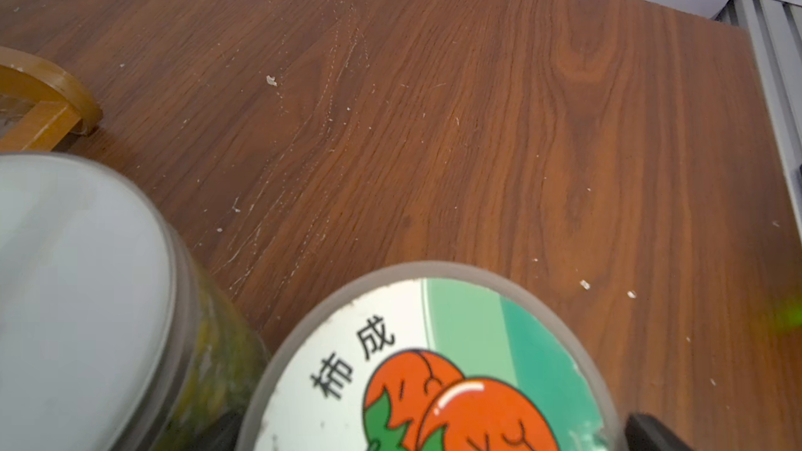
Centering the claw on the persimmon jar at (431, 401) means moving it 0 cm to the left and 2 cm up.
